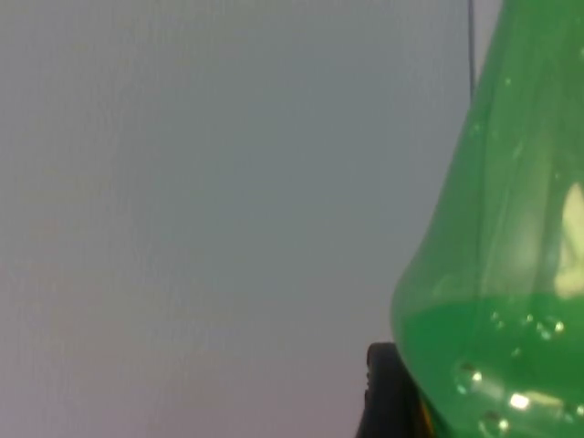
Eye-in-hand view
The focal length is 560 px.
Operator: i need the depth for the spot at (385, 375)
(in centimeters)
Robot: Roughly 10.0 cm from the viewpoint.
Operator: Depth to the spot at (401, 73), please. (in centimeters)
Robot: The camera is 24.8 cm from the spot at (401, 73).
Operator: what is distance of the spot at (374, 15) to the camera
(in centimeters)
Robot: 24.0 cm or so.
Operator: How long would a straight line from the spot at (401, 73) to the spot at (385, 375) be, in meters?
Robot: They're about 0.179 m apart.
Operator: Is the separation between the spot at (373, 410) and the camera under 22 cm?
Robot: Yes
